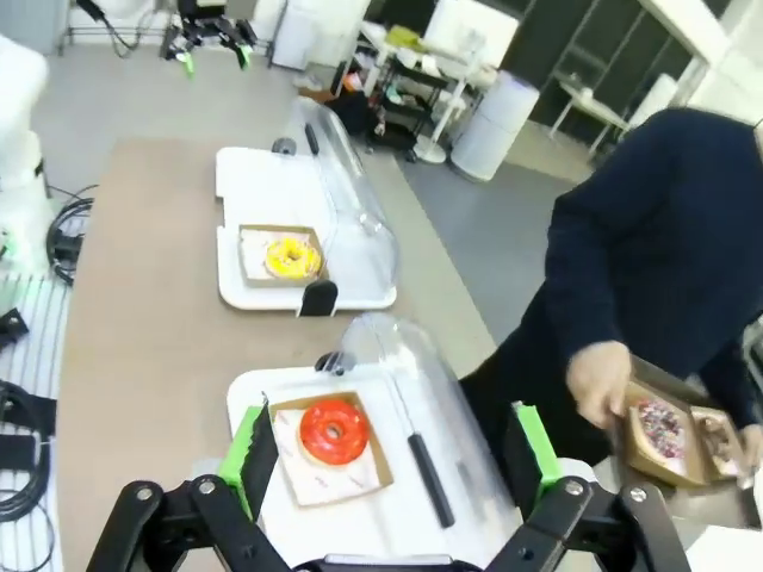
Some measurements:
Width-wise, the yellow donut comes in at 93 millimetres.
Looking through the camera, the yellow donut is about 721 millimetres away.
